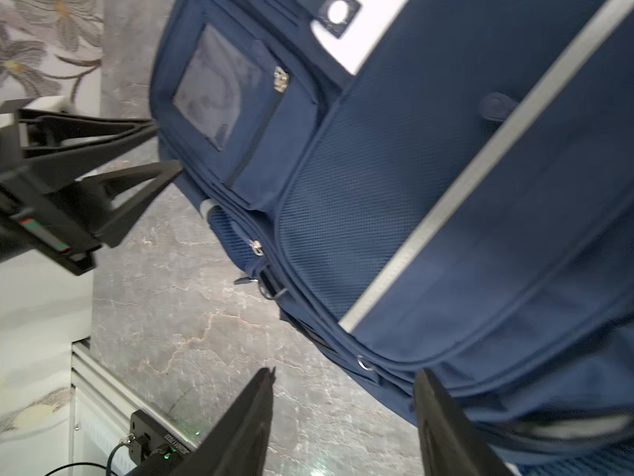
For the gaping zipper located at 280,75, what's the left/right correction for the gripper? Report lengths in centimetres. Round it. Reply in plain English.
Measured left/right from the fingertips, the gaping zipper located at 280,75 sits 4 centimetres to the left.
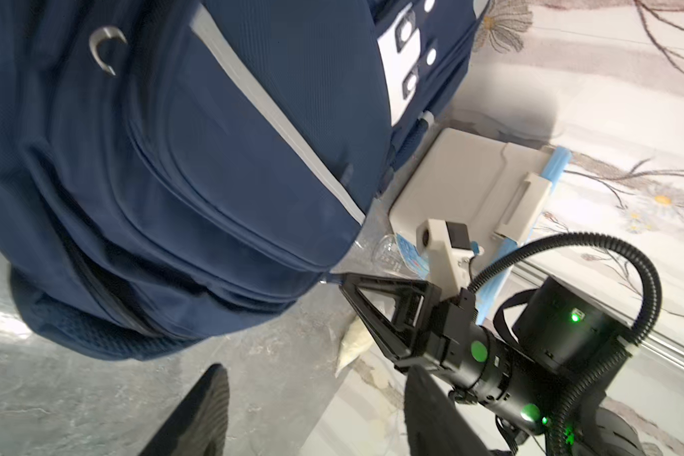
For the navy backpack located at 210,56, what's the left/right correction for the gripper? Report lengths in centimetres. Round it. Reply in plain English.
Measured left/right from the fingertips, the navy backpack located at 210,56 sits 4 centimetres to the left.
